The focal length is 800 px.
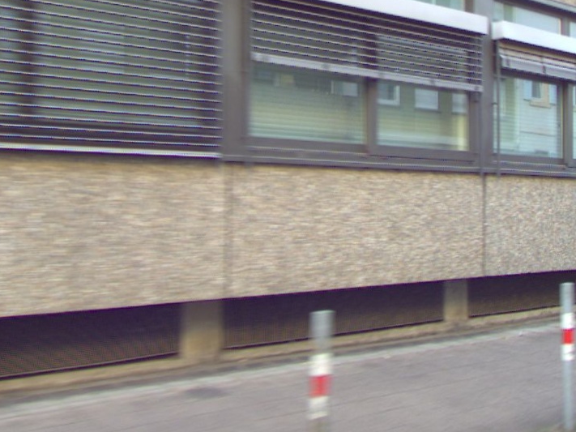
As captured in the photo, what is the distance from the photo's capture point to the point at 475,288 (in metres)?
9.29

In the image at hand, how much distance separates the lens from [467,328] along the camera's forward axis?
9.07m

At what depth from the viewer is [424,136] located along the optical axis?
333 inches

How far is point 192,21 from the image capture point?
21.4ft

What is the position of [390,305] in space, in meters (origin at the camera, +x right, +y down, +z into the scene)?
(1.04, 0.89, 8.39)

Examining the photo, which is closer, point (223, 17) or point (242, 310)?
point (223, 17)

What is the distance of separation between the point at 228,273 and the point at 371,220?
5.51ft

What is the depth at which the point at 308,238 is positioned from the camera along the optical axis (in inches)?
280

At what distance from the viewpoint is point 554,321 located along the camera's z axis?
972cm

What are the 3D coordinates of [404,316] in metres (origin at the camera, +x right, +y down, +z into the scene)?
(1.20, 1.01, 8.50)

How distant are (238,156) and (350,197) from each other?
138cm

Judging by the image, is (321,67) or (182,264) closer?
(182,264)

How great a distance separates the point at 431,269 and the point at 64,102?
4109 mm

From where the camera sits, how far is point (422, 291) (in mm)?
8657

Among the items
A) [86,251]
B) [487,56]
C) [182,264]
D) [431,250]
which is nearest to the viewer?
[86,251]

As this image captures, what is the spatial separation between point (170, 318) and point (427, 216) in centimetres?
293

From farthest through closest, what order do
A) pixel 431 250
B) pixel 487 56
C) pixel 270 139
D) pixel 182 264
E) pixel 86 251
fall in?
pixel 487 56 > pixel 431 250 > pixel 270 139 > pixel 182 264 > pixel 86 251

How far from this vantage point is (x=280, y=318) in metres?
7.40

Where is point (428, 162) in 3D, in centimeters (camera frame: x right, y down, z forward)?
(138, -51, 806)

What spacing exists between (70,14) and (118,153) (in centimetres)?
101

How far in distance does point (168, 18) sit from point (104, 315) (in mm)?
2264

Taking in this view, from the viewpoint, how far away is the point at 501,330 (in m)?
9.03

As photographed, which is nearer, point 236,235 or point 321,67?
point 236,235
